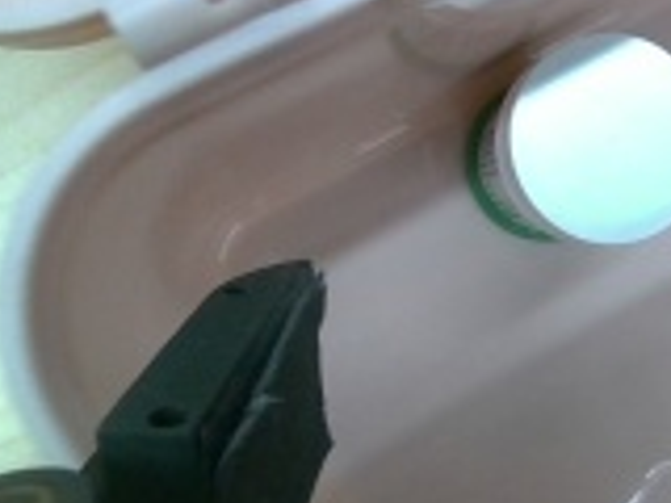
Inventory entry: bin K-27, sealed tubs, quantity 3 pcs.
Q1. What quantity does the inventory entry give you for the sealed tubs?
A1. The entry gives a quantity of 3 pcs.

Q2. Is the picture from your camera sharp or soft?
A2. It is soft and blurry, with little fine detail visible.

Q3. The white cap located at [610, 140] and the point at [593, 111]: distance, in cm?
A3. ~0.6 centimetres

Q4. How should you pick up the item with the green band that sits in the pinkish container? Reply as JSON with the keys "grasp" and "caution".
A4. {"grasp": "close the fingers gently on opposite sides of its body", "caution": "avoid knocking the container wall and do not squeeze hard"}

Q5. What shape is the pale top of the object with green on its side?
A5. Its top is round, like a disc.

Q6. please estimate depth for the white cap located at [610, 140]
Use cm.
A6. ~16.5 centimetres

